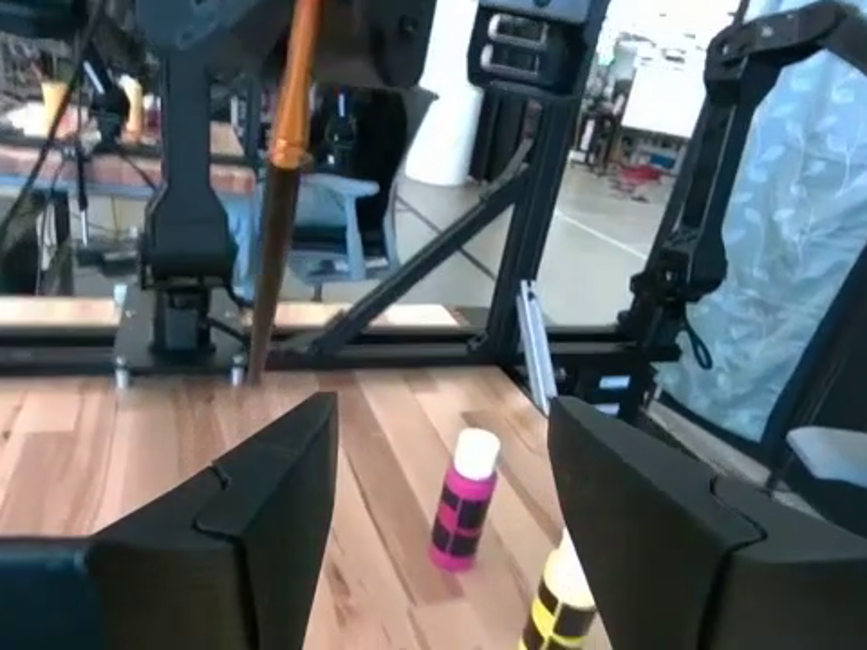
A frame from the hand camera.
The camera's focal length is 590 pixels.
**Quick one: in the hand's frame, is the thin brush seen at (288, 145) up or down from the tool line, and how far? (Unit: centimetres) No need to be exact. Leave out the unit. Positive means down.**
-5

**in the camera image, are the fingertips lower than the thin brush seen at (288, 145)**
yes

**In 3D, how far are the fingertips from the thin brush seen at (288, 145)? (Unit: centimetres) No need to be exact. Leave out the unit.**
7

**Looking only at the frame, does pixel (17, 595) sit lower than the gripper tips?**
yes

